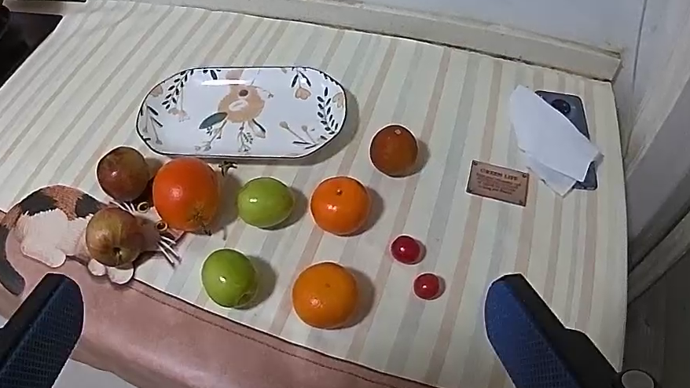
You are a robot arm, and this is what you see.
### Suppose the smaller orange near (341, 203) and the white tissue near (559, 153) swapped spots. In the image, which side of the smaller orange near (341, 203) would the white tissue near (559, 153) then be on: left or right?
left

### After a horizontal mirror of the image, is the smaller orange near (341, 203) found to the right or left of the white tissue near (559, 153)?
right

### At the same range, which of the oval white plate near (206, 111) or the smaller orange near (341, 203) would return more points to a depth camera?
the oval white plate

